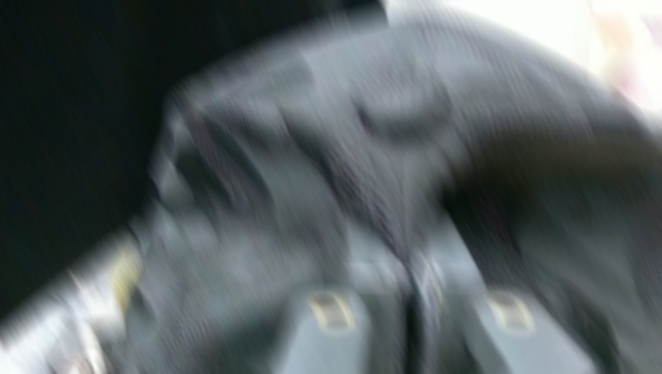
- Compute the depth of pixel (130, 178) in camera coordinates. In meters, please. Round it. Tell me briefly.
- I'd say 1.5 meters.
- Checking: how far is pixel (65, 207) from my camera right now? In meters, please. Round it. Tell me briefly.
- Pixel (65, 207) sits about 1.4 meters away.
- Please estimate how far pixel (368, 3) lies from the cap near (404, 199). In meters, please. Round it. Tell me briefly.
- Around 1.8 meters.
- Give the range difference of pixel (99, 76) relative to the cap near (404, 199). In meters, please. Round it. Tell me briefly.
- 1.2 meters more distance.
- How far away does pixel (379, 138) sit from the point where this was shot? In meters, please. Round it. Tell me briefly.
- 0.1 meters or so.
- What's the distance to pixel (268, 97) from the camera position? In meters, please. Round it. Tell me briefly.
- Maybe 0.1 meters.
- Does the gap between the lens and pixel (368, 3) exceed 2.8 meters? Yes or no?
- no
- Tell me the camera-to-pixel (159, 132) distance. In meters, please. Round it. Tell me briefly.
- The depth is 1.5 meters.
